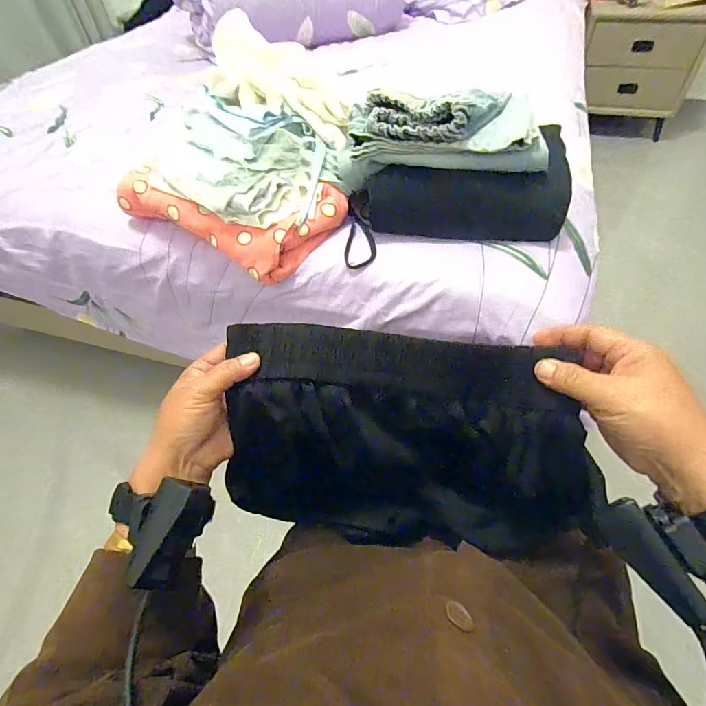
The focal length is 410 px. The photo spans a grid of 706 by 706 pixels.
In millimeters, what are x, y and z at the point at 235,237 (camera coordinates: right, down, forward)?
(-174, -172, 609)

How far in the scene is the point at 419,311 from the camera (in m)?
0.602

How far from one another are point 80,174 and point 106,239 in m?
0.204

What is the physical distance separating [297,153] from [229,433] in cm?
46.3

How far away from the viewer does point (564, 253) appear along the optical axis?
59.5 centimetres

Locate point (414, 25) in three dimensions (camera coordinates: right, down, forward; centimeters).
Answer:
(20.8, -110.5, 138.2)

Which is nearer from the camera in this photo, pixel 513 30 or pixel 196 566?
pixel 196 566

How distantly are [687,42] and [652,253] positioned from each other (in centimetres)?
83.3

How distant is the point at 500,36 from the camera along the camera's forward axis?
1.286 metres

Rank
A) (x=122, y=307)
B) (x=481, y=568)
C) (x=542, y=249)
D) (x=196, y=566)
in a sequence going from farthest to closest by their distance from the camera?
1. (x=122, y=307)
2. (x=542, y=249)
3. (x=196, y=566)
4. (x=481, y=568)

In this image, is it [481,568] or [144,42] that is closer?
[481,568]

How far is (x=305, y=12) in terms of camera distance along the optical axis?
1184mm

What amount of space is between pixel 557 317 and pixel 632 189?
60.76 inches

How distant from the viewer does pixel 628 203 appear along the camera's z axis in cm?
165.9

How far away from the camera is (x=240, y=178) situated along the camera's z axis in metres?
0.592

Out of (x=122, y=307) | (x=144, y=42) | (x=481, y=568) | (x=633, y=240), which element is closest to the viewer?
(x=481, y=568)

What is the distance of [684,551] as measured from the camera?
0.234 meters

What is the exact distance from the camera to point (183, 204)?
2.061ft

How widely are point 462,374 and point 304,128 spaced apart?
1.637 ft

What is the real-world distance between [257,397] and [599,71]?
7.235 ft

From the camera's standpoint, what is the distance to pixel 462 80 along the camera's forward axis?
43.34 inches

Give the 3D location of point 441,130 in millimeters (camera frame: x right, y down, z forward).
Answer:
(113, -285, 523)
